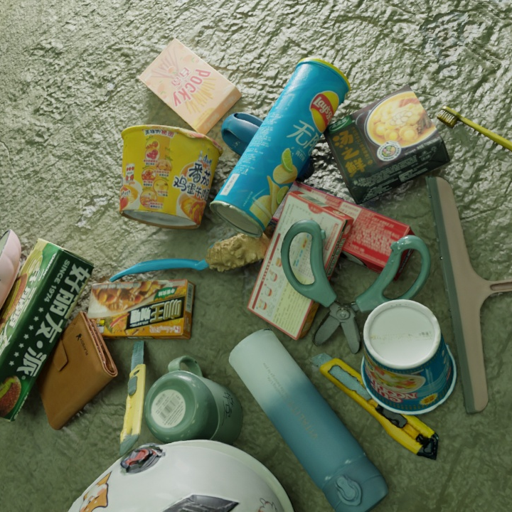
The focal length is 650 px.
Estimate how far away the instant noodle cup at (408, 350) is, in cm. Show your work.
Edge pixels: (408, 299), (408, 415)
Actual size across the view: about 11.6 cm
Apparent size = 415 - 299 = 116 px
Distance = focal length * actual size / apparent size = 650 * 11.6 / 116 = 65.0 cm
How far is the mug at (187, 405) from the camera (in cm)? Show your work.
Edge pixels: (143, 410), (242, 410)
Actual size across the view: about 11.5 cm
Apparent size = 242 - 143 = 99 px
Distance = focal length * actual size / apparent size = 650 * 11.5 / 99 = 75.5 cm
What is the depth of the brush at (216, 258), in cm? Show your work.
Edge pixels: (109, 281), (267, 235)
Actual size across the view: about 21.4 cm
Apparent size = sqrt((267 - 109)^2 + (281 - 235)^2) = 165 px
Distance = focal length * actual size / apparent size = 650 * 21.4 / 165 = 84.3 cm
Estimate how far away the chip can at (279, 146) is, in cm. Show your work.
Edge pixels: (332, 64), (232, 224)
Actual size across the view: about 22.0 cm
Apparent size = sqrt((332 - 232)^2 + (224 - 64)^2) = 189 px
Distance = focal length * actual size / apparent size = 650 * 22.0 / 189 = 75.7 cm
